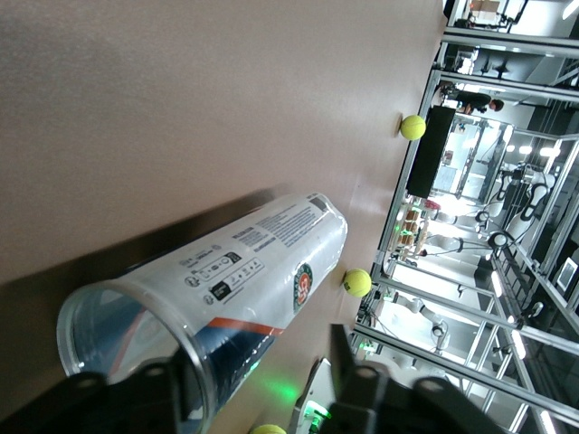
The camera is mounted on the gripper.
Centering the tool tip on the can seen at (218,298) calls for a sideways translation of 2 centimetres left.
